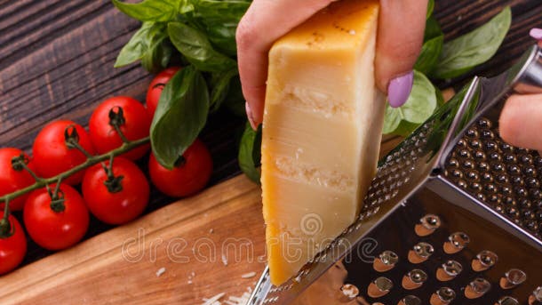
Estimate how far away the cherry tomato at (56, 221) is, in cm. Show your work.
Edge pixels: (22, 217), (89, 217)
Actual span: about 3.3 cm
Span in the image = 89 - 22 = 67 px
Focal length: about 1050 px
Distance = focal length * actual span / span in the image = 1050 * 3.3 / 67 = 51.7 cm
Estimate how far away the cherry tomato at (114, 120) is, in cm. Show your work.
Edge pixels: (128, 96), (128, 158)
Actual span: about 3.1 cm
Span in the image = 158 - 96 = 62 px
Distance = focal length * actual span / span in the image = 1050 * 3.1 / 62 = 52.5 cm
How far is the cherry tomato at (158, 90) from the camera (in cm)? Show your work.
Edge pixels: (179, 67), (150, 117)
Actual span: about 2.9 cm
Span in the image = sqrt((179 - 150)^2 + (117 - 67)^2) = 58 px
Distance = focal length * actual span / span in the image = 1050 * 2.9 / 58 = 52.5 cm
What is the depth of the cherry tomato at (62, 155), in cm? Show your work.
Edge pixels: (70, 120), (70, 185)
Actual span: about 3.2 cm
Span in the image = 185 - 120 = 65 px
Distance = focal length * actual span / span in the image = 1050 * 3.2 / 65 = 51.7 cm
